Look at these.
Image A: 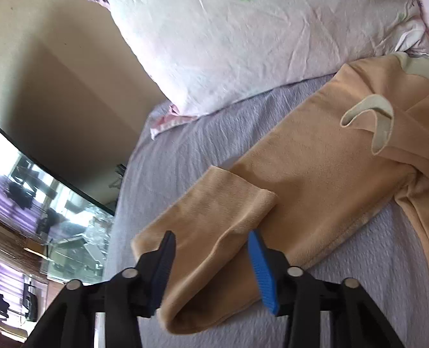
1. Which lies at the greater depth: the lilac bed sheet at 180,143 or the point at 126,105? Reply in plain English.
As for the lilac bed sheet at 180,143 and the point at 126,105, the farther away is the point at 126,105.
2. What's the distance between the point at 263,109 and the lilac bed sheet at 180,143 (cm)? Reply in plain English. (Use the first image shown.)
The vector from the point at 263,109 to the lilac bed sheet at 180,143 has a length of 12 cm.
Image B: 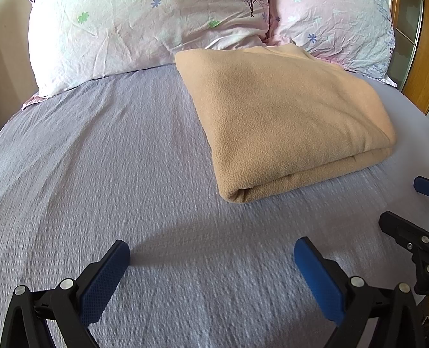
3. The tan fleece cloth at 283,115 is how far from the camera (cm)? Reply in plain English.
From the viewpoint of this photo, the tan fleece cloth at 283,115 is 13 cm away.
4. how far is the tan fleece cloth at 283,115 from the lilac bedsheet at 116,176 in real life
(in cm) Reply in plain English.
distance from the lilac bedsheet at 116,176 to the tan fleece cloth at 283,115 is roughly 14 cm
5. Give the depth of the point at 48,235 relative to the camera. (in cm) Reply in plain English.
The point at 48,235 lies at roughly 11 cm from the camera.
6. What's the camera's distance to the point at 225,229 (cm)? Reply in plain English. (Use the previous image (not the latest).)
From where the picture was taken, the point at 225,229 is about 16 cm away.
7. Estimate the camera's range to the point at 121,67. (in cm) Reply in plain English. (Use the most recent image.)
The camera sees the point at 121,67 at a depth of 29 cm.
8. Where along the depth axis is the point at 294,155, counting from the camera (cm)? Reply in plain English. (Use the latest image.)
From the lens, the point at 294,155 is about 12 cm away.
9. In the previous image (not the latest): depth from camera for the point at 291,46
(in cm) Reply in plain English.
Relative to the camera, the point at 291,46 sits at a depth of 18 cm.
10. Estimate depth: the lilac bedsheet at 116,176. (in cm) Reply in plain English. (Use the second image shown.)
The camera is separated from the lilac bedsheet at 116,176 by 15 cm.
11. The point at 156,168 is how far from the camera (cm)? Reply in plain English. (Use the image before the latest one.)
From where the picture was taken, the point at 156,168 is about 27 cm away.
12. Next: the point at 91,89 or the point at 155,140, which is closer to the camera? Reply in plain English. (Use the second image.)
Between the point at 91,89 and the point at 155,140, the one that comes first in depth is the point at 155,140.
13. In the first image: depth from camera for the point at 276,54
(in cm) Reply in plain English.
The point at 276,54 has a depth from the camera of 19 cm.
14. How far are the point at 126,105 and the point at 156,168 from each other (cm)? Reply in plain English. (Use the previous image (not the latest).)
From the point at 126,105 to the point at 156,168 it is 30 cm.
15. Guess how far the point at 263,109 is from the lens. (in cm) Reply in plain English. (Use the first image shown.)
The point at 263,109 lies at roughly 23 cm from the camera.
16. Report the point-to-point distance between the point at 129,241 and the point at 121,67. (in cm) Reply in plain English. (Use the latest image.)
From the point at 129,241 to the point at 121,67 it is 32 cm.
